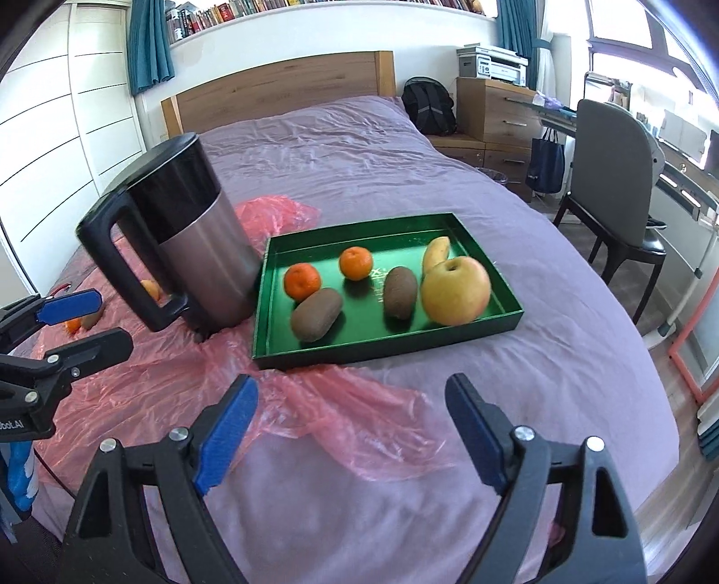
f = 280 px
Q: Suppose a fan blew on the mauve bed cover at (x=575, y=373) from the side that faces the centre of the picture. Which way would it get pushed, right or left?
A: right
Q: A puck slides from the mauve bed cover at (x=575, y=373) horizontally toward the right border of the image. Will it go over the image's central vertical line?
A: no
